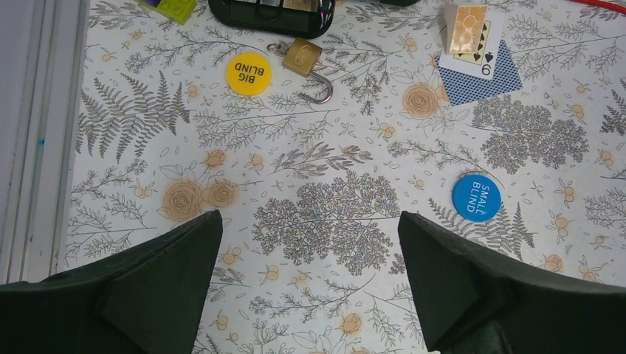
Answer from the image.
So is the blue disc left of the fingers, or right of them?

Right

How far away from the fingertips is the brass padlock at [298, 62]?

24.7 cm

Tell me whether the jaws would still fall short of the blue disc once pushed 4.7 cm along their axis.

Yes

